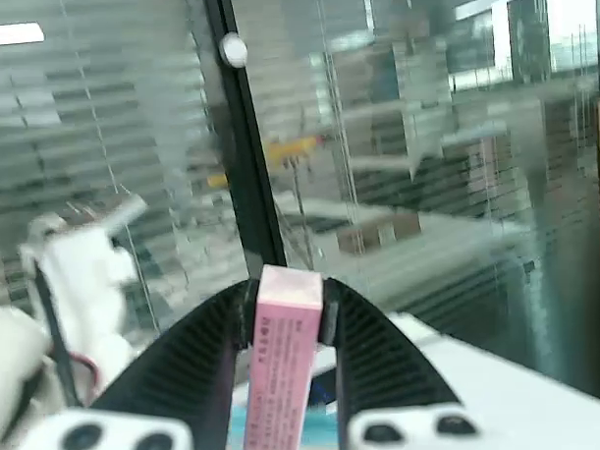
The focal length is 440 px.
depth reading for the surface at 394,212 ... 73 cm
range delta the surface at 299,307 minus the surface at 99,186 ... -41 cm
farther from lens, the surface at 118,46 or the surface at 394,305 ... the surface at 394,305
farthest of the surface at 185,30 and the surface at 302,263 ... the surface at 302,263
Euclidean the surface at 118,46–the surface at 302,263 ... 37 cm
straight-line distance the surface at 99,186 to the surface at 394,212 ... 44 cm
